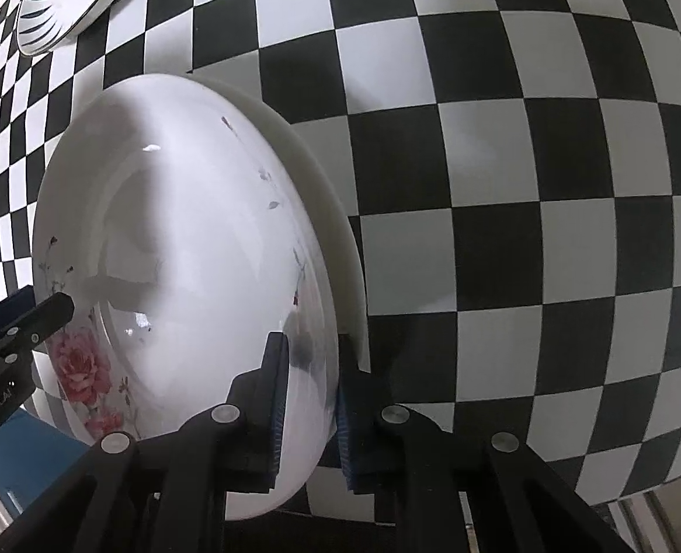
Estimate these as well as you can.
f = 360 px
Operator: Tell me the distance from the camera to pixel column 490, row 9. Answer in centimeters. No need to be exact. Leave out the unit.
Robot: 12
Operator: how far away is pixel column 575, row 191 from the camera in this shot
Answer in centimeters. No need to be exact. Leave out the unit.
Robot: 13
Operator: Say the depth of pixel column 127, row 298. Answer in centimeters. No need to be exact. Leave out the unit.
Robot: 18
